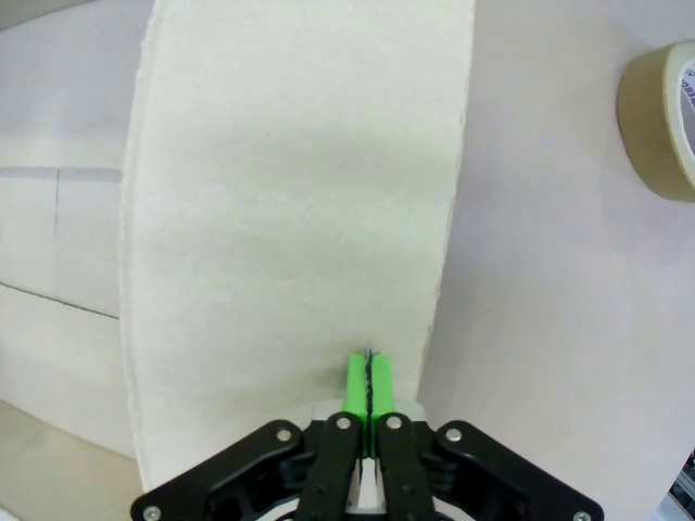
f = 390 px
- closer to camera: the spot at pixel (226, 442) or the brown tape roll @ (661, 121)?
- The spot at pixel (226, 442)
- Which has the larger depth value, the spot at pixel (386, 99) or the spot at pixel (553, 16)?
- The spot at pixel (553, 16)
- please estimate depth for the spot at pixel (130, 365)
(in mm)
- About 121 mm
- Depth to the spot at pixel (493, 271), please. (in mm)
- About 220 mm
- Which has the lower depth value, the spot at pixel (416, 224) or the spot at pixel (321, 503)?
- The spot at pixel (321, 503)
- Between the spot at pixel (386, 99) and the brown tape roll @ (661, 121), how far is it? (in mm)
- About 176 mm
